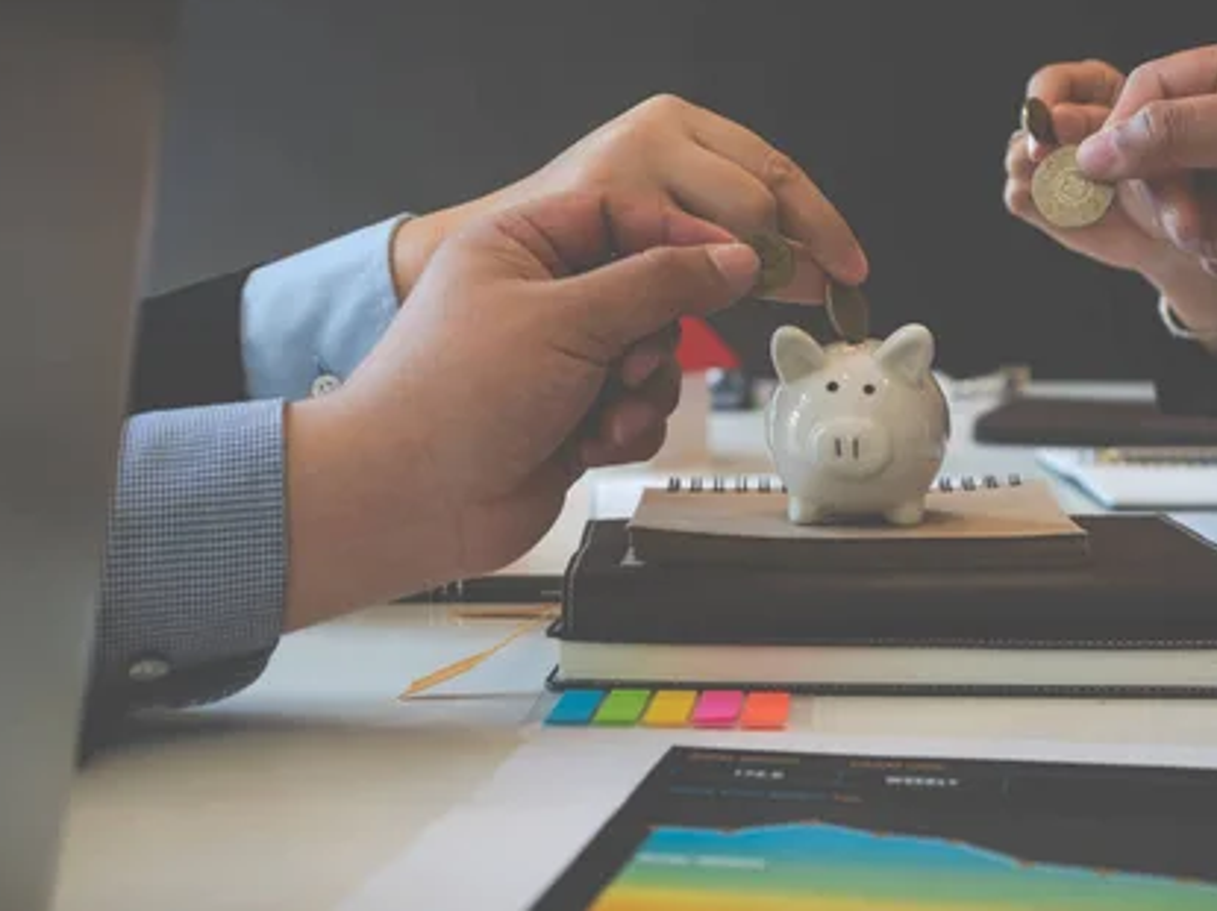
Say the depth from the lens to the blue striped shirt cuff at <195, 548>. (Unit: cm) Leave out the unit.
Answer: 66.5
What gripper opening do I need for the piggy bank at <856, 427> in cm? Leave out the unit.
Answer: 5.6
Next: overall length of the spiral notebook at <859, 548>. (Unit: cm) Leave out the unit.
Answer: 13.5
